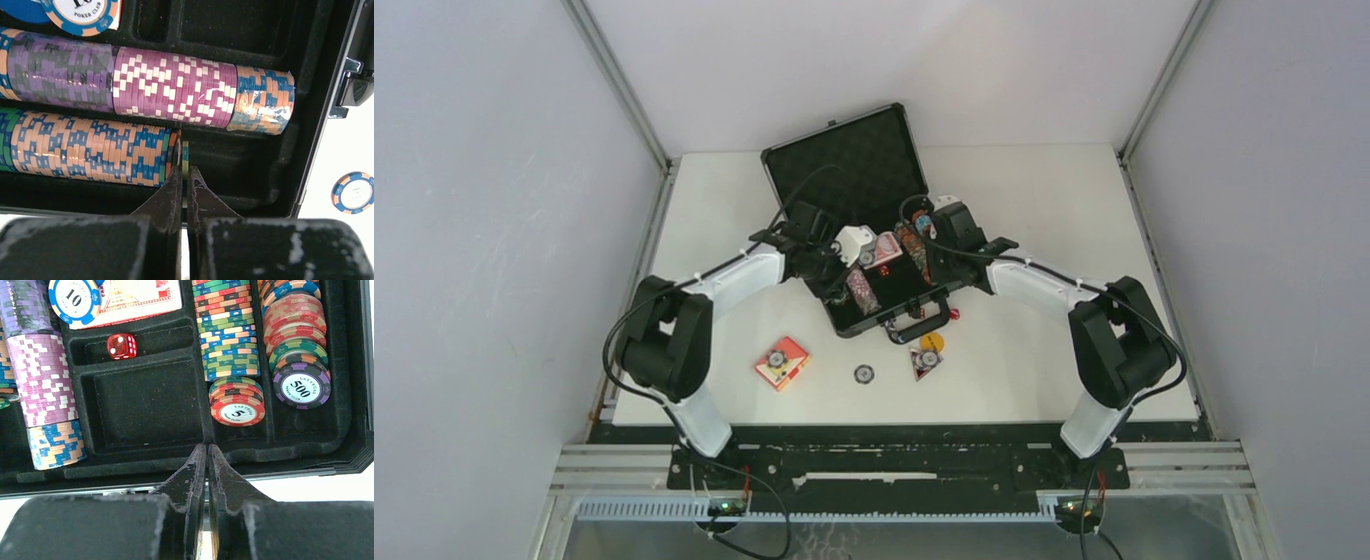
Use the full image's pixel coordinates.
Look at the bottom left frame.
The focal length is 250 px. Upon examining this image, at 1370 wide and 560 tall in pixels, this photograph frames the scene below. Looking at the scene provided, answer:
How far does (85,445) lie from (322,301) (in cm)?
20.5

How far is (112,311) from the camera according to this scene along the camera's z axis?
0.19m

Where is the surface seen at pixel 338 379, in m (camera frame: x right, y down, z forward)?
(0.098, -0.026, 0.155)

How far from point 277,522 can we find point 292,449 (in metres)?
0.14

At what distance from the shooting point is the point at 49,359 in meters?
0.20

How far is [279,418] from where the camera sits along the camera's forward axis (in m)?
0.18

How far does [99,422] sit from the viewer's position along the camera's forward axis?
22.4cm

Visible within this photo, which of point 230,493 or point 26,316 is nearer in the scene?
point 230,493

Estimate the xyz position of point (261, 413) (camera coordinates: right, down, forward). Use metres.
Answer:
(0.053, -0.004, 0.175)

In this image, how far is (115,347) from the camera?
7.77 inches

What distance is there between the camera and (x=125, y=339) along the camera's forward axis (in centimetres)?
19.5

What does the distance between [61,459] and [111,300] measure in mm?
126

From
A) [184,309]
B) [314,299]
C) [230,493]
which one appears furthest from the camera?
[184,309]

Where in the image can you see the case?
(363, 367)

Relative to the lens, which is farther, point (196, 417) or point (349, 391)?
point (196, 417)

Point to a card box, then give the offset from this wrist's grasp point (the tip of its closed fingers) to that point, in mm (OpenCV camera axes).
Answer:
(135, 297), offset (-49, -106, 38)

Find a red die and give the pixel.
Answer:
[122, 345]

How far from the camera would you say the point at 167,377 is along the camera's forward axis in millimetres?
209

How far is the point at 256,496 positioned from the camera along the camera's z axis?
0.244 ft

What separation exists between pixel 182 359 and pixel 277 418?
0.278ft
